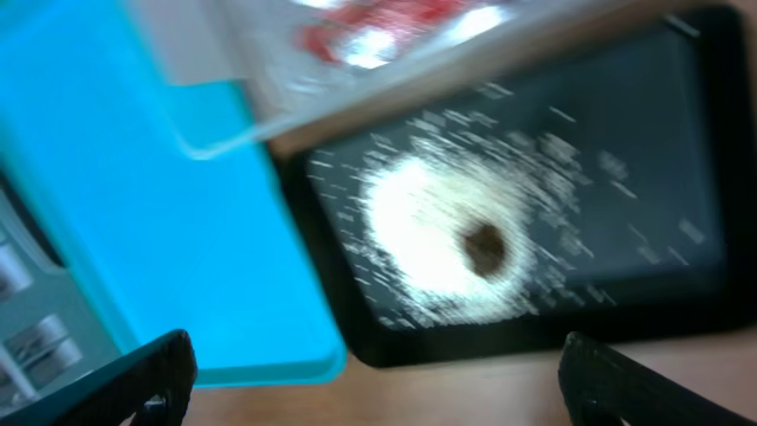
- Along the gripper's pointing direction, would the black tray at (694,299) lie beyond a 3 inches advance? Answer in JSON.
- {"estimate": true}
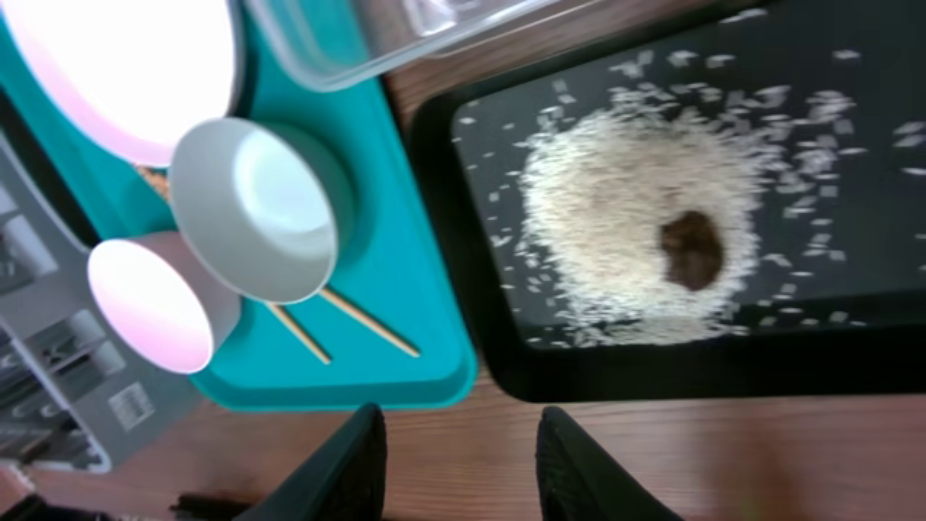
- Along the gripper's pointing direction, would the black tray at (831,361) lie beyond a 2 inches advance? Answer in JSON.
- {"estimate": true}
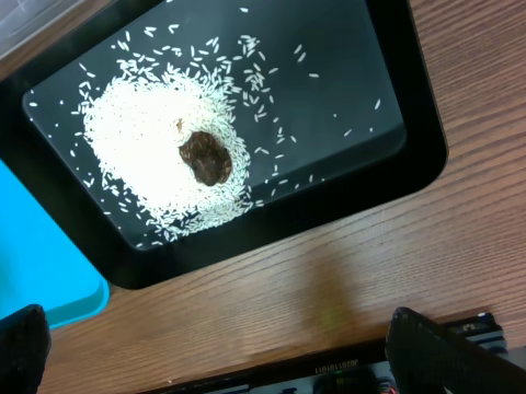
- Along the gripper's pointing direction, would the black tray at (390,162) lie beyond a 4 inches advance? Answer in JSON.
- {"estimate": true}
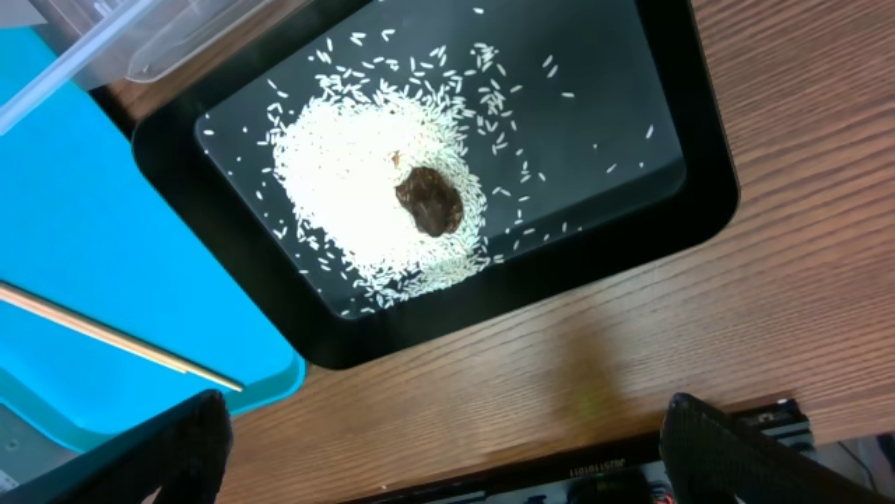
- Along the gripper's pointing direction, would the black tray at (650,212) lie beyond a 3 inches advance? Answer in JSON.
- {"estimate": true}
